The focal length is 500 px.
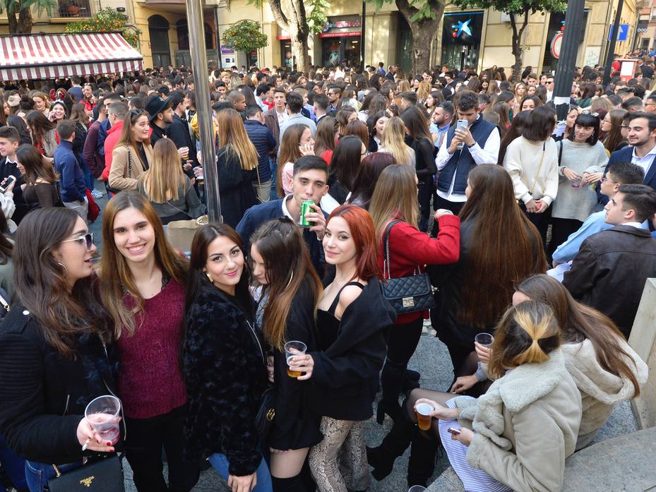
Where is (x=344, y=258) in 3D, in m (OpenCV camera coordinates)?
(0.08, 0.06, 2.56)

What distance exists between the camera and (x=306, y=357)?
6.98ft

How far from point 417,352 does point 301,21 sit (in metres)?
15.7

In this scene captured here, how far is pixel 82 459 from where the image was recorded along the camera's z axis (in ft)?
6.58

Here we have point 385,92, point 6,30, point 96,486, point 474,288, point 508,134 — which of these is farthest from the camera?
point 6,30

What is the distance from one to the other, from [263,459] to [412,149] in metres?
3.80

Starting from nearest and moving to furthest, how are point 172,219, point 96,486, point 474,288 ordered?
point 96,486
point 474,288
point 172,219

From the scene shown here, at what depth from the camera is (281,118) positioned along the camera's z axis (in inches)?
308

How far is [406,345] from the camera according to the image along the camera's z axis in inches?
132

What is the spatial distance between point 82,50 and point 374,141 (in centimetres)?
1617

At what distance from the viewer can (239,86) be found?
9186 mm

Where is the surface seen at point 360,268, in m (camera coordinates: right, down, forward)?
(0.16, 0.11, 2.54)

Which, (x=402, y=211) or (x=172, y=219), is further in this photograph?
(x=172, y=219)

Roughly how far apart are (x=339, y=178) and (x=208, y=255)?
202 cm

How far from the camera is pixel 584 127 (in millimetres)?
5318

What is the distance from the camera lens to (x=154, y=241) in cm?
232

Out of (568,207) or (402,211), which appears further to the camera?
(568,207)

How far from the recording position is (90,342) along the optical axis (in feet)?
6.68

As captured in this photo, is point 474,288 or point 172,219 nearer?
point 474,288

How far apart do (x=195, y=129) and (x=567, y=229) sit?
510 centimetres

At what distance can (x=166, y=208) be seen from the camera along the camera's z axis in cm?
462

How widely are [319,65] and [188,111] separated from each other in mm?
21104

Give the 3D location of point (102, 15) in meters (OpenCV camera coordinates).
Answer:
(-11.01, -11.23, 23.07)
